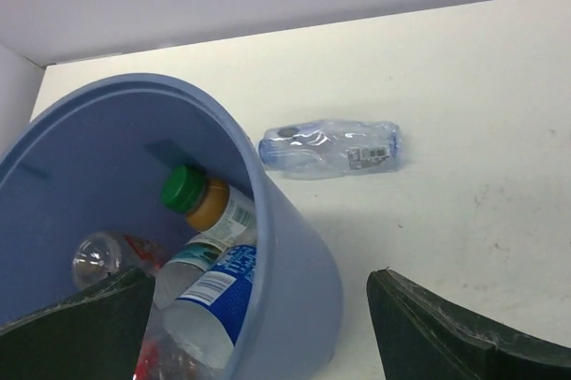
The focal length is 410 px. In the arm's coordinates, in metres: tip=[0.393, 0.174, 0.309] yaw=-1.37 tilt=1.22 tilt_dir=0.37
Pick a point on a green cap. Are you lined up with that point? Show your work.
Green cap: pixel (185, 184)
Where the gripper would land, going straight down: (386, 325)
Gap right in the picture ≈ -0.129 m
Gap up in the picture ≈ 0.108 m
Picture right, in the arm's axes = (cos(yaw), sin(yaw)) = (cos(-1.37), sin(-1.37)) = (0.199, -0.980)
Picture up, in the arm's axes = (-sin(yaw), cos(yaw)) = (0.980, 0.199)
Move = gap right × picture right + gap up × picture up = -0.129 × (0.199, -0.980) + 0.108 × (0.980, 0.199) = (0.080, 0.148) m
New position = tip + move = (0.393, 0.174) + (0.080, 0.148) = (0.473, 0.322) m
Distance to move = √(0.080² + 0.148²) = 0.168 m
Lined up (within 0.02 m)? 0.168 ≥ 0.02, so no
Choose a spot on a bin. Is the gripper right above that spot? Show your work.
Bin: pixel (75, 182)
Where the gripper would land, going straight down: (386, 325)
Gap right in the picture ≈ -0.199 m
Gap up in the picture ≈ 0.103 m
Picture right, in the arm's axes = (cos(yaw), sin(yaw)) = (cos(-1.37), sin(-1.37)) = (0.199, -0.980)
Picture up, in the arm's axes = (-sin(yaw), cos(yaw)) = (0.980, 0.199)
Move = gap right × picture right + gap up × picture up = -0.199 × (0.199, -0.980) + 0.103 × (0.980, 0.199) = (0.061, 0.216) m
New position = tip + move = (0.393, 0.174) + (0.061, 0.216) = (0.454, 0.390) m
Distance to move = √(0.061² + 0.216²) = 0.224 m
Lined up (within 0.02 m)? 0.224 ≥ 0.02, so no
